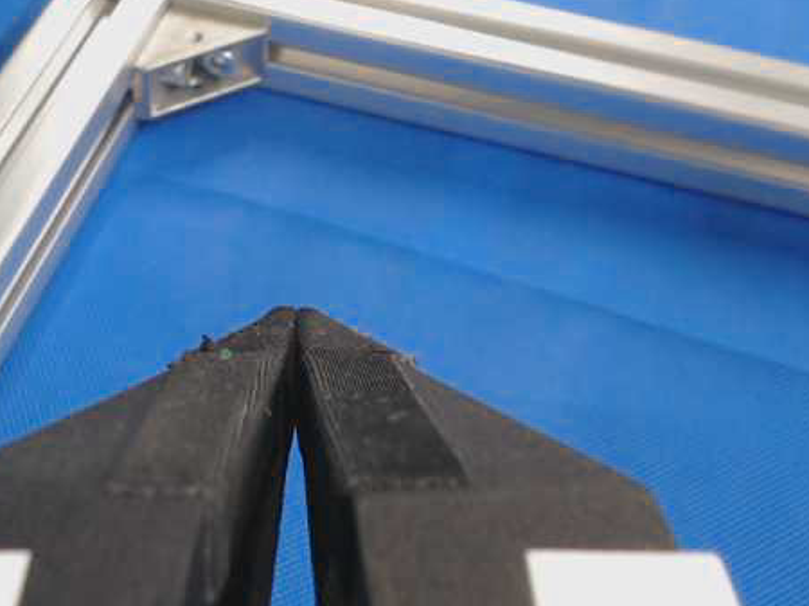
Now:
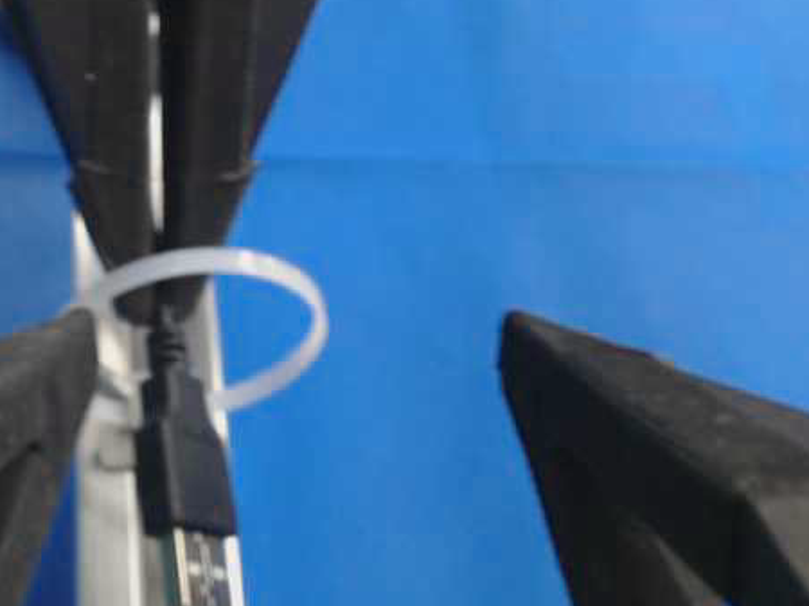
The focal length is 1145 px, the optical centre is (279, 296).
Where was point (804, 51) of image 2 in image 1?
out of view
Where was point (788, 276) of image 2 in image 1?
out of view
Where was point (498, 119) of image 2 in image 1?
out of view
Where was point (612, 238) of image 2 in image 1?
out of view
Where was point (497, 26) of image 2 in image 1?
out of view
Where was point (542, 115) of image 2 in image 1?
out of view
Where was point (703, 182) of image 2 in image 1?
out of view
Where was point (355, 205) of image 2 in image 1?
out of view
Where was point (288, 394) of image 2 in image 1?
out of view
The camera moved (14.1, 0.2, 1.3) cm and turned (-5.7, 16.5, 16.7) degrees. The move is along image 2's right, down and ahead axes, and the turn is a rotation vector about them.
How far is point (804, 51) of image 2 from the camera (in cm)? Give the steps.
Match in image 1: out of view, so can't triangulate
Depth ~ 35.4 cm
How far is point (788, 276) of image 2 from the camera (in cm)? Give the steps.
Match in image 1: out of view, so can't triangulate
Depth ~ 29.9 cm
